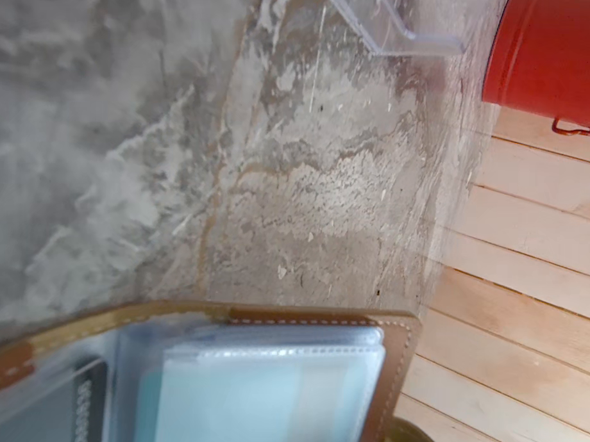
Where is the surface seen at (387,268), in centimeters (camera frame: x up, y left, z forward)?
(-3.1, -6.2, 28.1)

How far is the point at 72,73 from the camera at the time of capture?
0.229ft

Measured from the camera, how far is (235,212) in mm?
115

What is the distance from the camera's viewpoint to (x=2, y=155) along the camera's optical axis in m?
0.064

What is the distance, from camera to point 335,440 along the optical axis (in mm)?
108

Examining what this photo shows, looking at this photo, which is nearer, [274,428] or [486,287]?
[274,428]

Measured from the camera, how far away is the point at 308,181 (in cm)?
14.7

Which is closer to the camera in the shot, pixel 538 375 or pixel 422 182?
pixel 422 182

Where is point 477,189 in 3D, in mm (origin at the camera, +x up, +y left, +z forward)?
(40, -268, 623)

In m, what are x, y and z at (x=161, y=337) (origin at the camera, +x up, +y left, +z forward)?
(-0.023, 0.027, 0.087)

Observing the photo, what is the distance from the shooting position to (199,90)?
0.093m

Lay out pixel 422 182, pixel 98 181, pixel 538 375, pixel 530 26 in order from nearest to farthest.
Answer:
pixel 98 181 → pixel 422 182 → pixel 530 26 → pixel 538 375

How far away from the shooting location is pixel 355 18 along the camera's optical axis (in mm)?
138

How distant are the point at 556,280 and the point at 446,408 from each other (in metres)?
0.240

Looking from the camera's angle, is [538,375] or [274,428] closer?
[274,428]

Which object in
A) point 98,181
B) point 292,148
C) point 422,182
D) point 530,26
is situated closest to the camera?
point 98,181

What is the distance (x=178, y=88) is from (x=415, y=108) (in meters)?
0.166

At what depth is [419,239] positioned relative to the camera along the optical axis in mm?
349

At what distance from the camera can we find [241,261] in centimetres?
12.5

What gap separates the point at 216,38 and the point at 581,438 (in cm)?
70.0

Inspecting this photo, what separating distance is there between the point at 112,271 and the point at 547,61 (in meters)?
0.366

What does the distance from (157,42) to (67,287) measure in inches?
1.71

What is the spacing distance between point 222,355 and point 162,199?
33 mm
